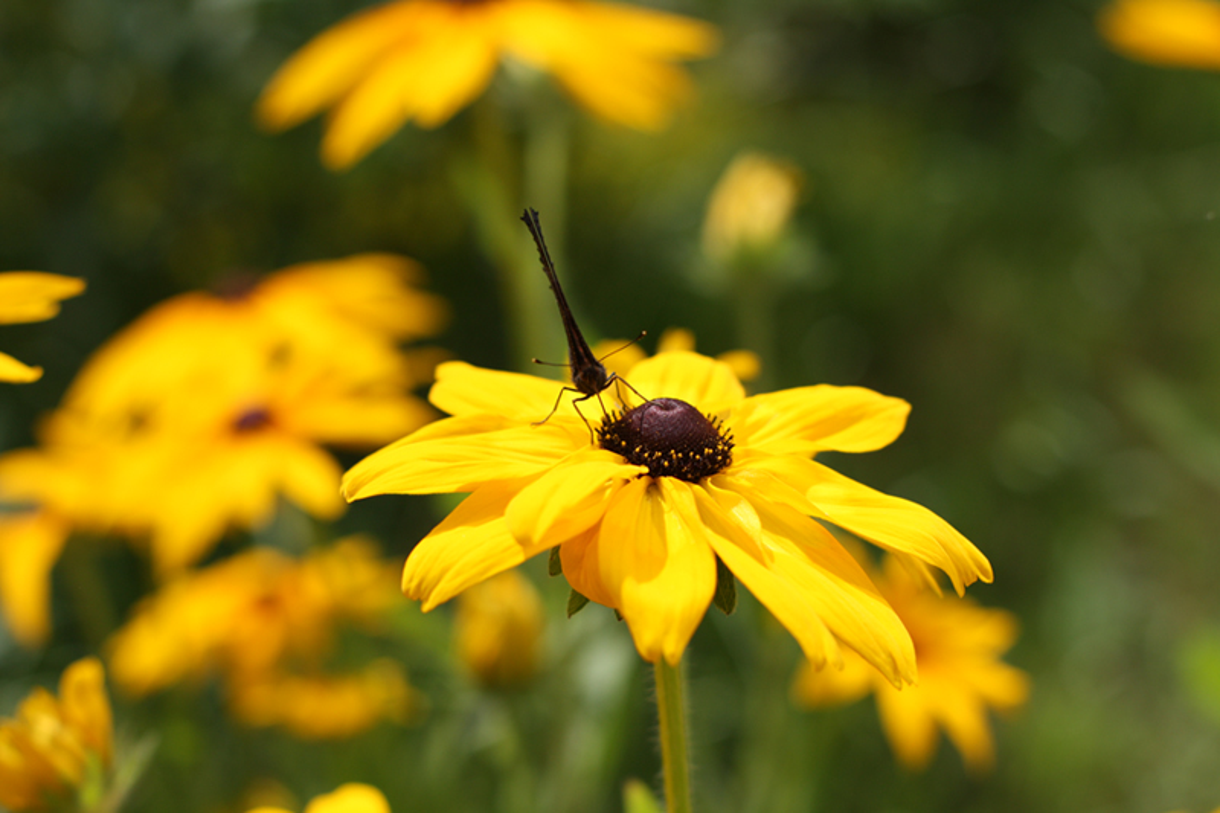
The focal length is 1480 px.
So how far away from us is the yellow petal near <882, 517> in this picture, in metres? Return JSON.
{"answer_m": 0.178}

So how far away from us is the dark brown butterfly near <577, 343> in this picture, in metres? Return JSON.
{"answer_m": 0.195}

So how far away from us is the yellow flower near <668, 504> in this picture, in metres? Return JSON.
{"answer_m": 0.181}

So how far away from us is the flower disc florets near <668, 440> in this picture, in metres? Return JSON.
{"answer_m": 0.189}

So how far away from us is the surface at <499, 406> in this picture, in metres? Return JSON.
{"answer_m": 0.201}

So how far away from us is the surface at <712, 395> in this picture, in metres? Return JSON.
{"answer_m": 0.213}

